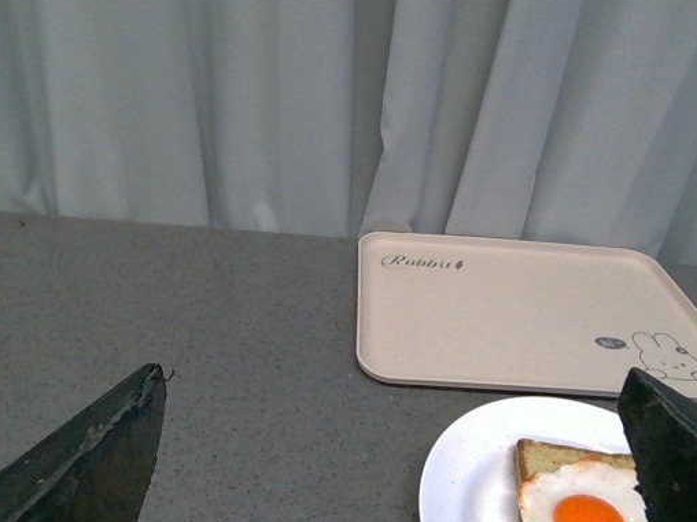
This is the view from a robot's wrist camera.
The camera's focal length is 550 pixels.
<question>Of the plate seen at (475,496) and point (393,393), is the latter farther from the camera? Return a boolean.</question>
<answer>true</answer>
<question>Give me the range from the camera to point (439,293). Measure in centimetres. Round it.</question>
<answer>It's roughly 62 cm from the lens.</answer>
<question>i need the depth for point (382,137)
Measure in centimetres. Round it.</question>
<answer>63 cm, roughly.</answer>
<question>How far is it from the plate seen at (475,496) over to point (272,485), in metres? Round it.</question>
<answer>Just about 0.14 m.</answer>
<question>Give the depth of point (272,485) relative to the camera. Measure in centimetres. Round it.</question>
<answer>It's about 39 cm away.</answer>
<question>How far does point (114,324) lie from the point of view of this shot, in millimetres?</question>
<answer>Close to 533 mm.</answer>
